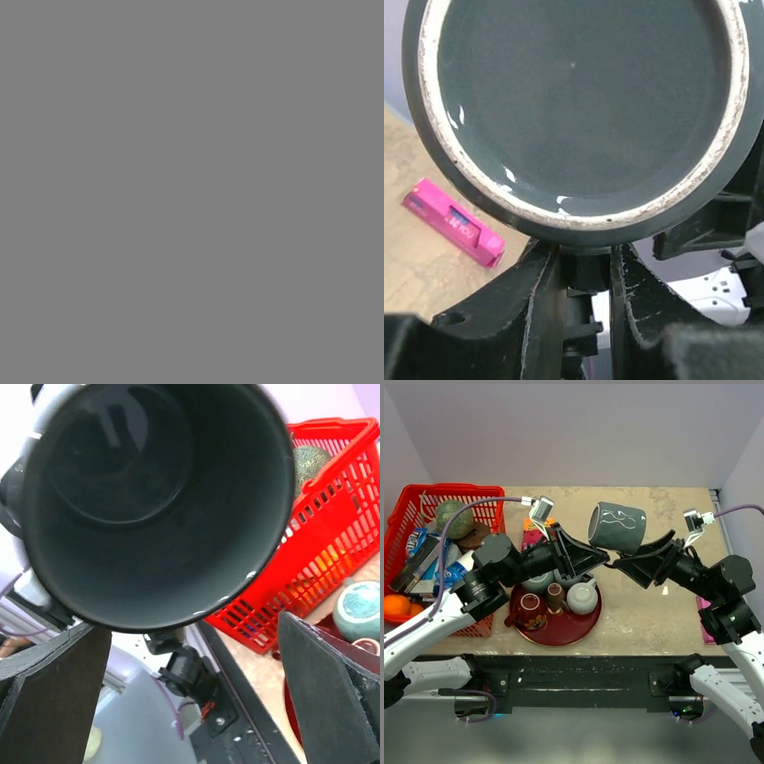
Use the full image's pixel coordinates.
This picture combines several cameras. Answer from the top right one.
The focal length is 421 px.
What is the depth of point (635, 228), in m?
0.100
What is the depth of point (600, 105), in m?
0.096
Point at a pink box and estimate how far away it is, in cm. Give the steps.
Position in the image: (454, 222)
Edge pixels: (412, 190), (499, 258)
Span in the image = √((499 - 412)² + (258 - 190)²) = 110 px
True span ≈ 16.3 cm
Depth = focal length × true span / span in the image = 421 × 16.3 / 110 = 62.4 cm
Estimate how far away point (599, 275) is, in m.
0.122
